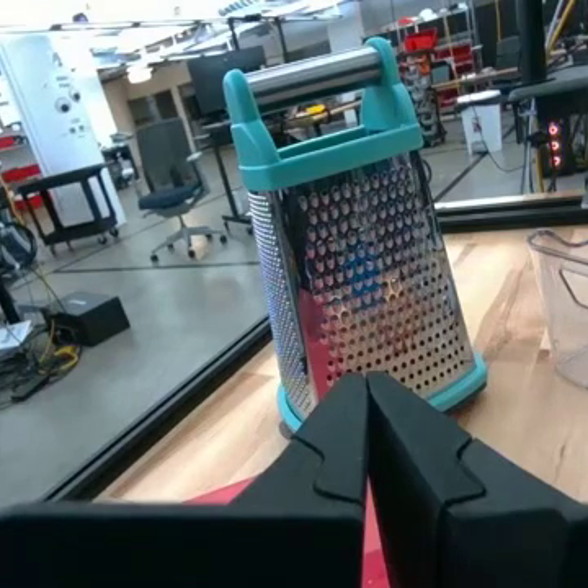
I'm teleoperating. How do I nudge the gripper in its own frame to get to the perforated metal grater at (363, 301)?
right by 1.8 cm; down by 6.0 cm; forward by 21.7 cm

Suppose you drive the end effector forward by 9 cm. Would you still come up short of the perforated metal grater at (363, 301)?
yes

